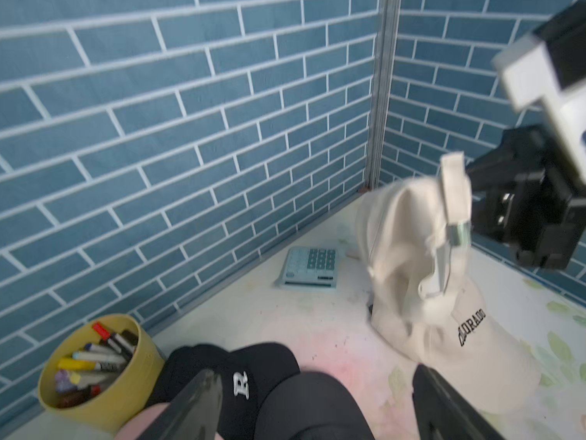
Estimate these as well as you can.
Q: Camera distance of the buckle at <461, 231>? Reply in plain English.
A: Around 20.6 centimetres.
Q: Relative to the gripper, how far over to the left or right is the buckle at <461, 231>? Reply in plain English.
A: Estimate: 11.5 centimetres to the right.
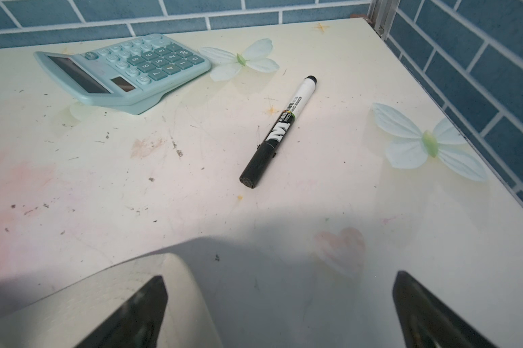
Q: Camera distance of the black marker at <278, 132>? Reply in plain English.
A: Around 22.1 centimetres.
Q: Relative to the gripper, how far over to the left or right is the light-blue calculator at <121, 68>? Reply in plain English.
A: Estimate: 17.4 centimetres to the left.
